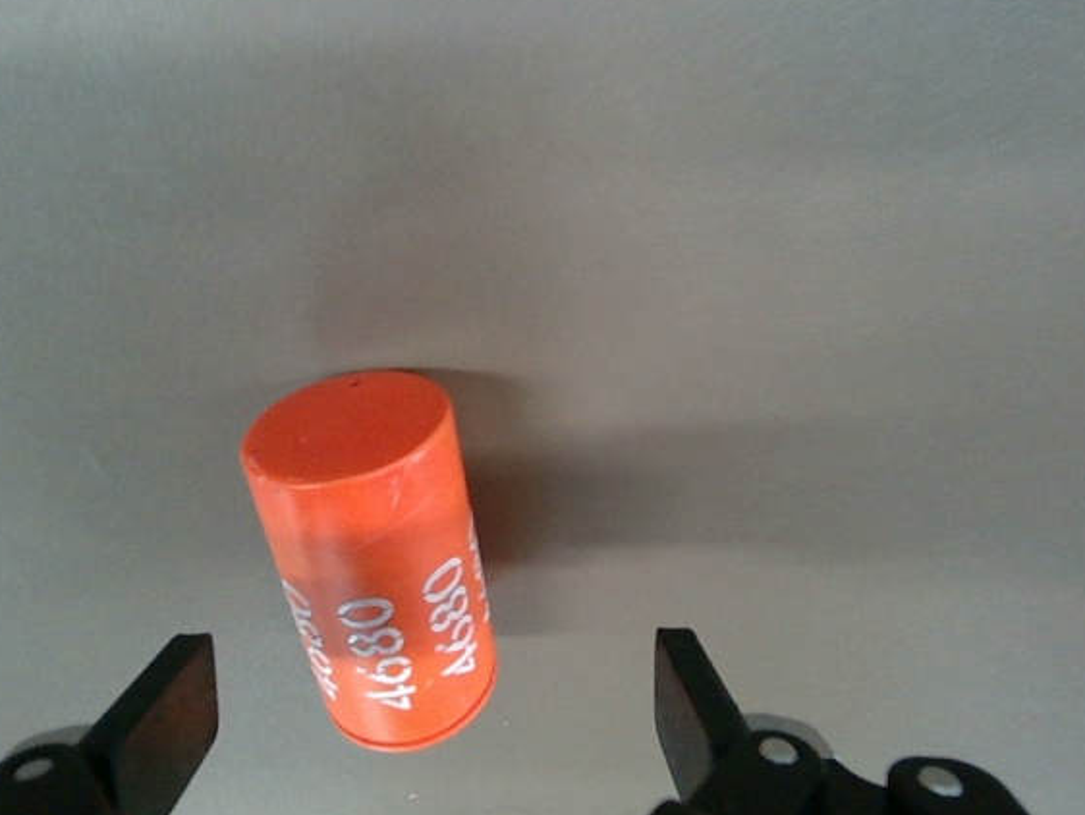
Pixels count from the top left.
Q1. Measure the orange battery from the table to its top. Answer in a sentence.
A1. It's 4.2 centimetres tall.

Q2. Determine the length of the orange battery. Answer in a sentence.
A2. It's 8.9 centimetres long.

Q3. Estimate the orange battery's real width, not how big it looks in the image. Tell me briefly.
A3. Probably around 4.3 centimetres.

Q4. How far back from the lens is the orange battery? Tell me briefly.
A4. Looks like 14.5 centimetres.

